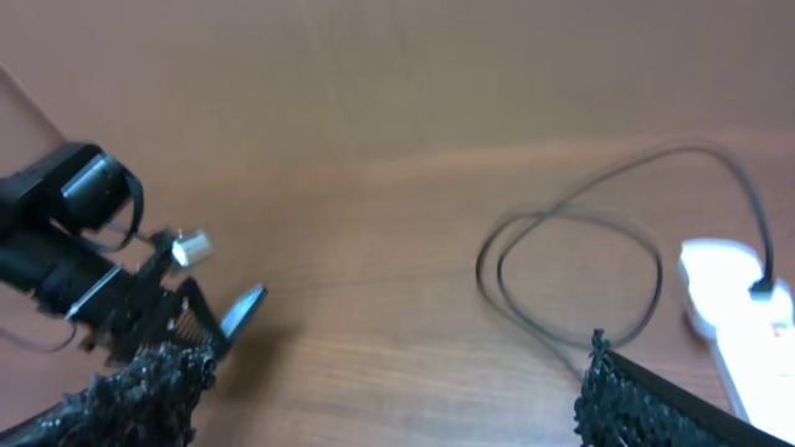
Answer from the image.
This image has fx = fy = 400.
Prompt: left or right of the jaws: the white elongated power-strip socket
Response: right

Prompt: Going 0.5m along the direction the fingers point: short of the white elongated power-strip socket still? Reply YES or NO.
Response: NO

